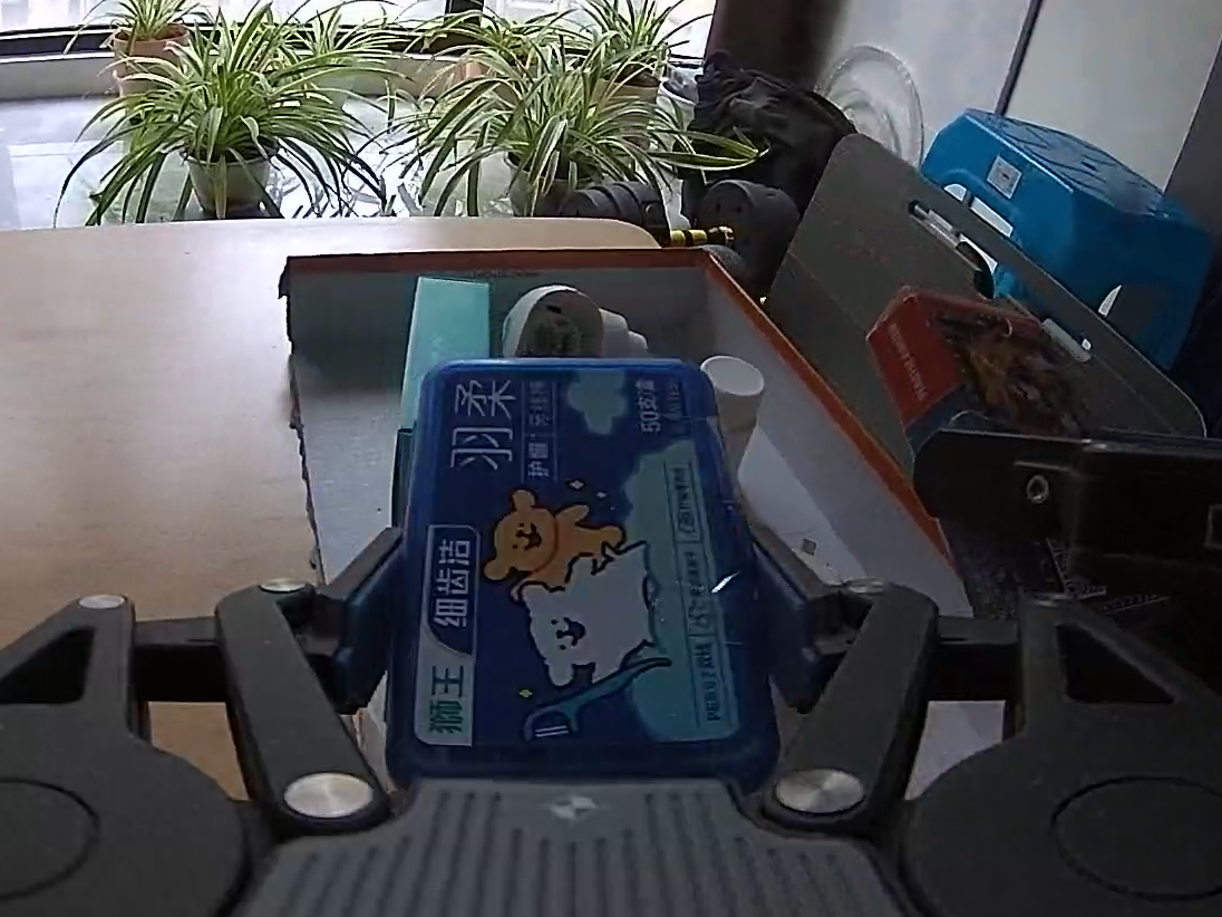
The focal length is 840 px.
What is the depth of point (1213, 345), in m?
0.75
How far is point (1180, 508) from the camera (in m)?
0.08
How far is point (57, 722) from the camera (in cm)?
6.2
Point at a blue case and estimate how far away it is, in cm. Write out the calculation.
Position in the image: (579, 629)
Opposite edges: (401, 568), (754, 574)
Span in the image = √((754 − 401)² + (574 − 568)²) = 353 px
Real span ≈ 5.6 cm
Depth = focal length × real span / span in the image = 840 × 5.6 / 353 = 13.3 cm
